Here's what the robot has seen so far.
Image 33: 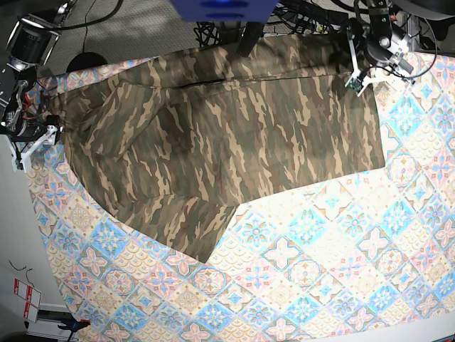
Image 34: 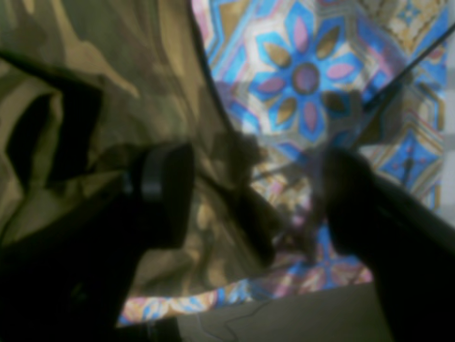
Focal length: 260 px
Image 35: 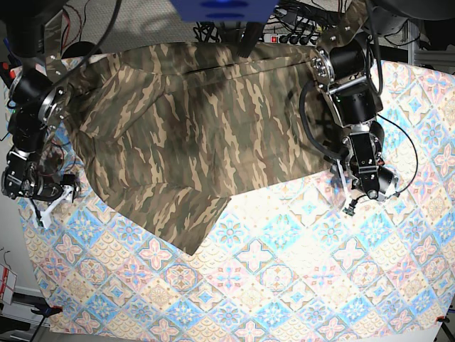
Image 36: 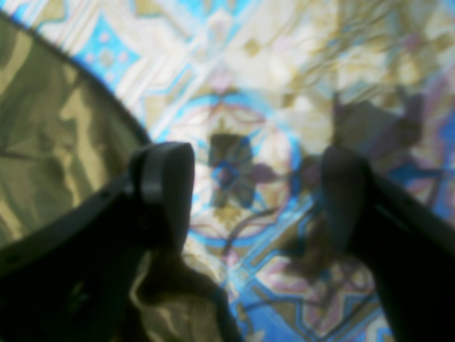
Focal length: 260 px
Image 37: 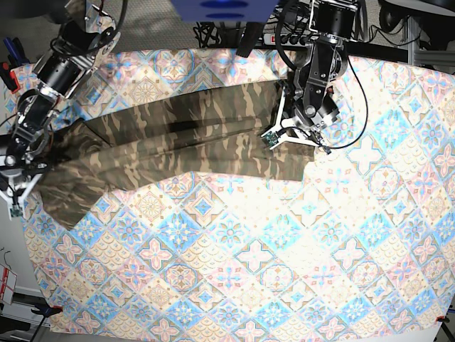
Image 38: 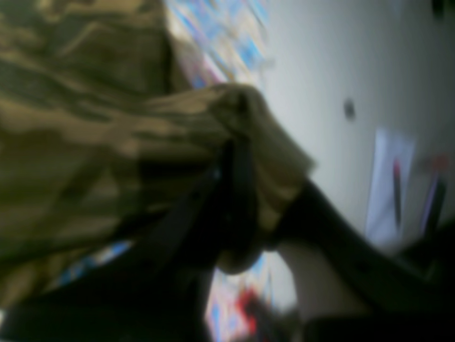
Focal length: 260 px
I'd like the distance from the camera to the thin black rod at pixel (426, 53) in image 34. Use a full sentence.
The z-distance from the camera to the thin black rod at pixel (426, 53) in image 34 is 14.2 centimeters.
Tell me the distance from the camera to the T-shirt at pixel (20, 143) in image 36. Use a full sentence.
The T-shirt at pixel (20, 143) in image 36 sits 15.7 centimeters from the camera.
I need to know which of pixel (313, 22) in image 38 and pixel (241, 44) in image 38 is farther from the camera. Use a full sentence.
Ranking pixel (313, 22) in image 38 and pixel (241, 44) in image 38 by depth, the farther comes out as pixel (313, 22) in image 38.
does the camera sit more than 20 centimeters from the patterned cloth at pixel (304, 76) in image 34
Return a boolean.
False
